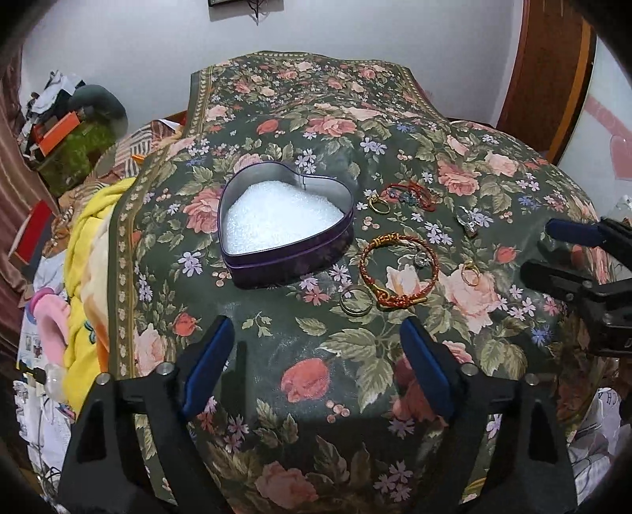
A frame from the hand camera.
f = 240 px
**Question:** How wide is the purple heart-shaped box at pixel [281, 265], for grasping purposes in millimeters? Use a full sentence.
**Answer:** To fit around the purple heart-shaped box at pixel [281, 265], the fingers should spread 93 millimeters.

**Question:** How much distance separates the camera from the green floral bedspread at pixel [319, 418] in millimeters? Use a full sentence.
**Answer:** The green floral bedspread at pixel [319, 418] is at a depth of 111 millimeters.

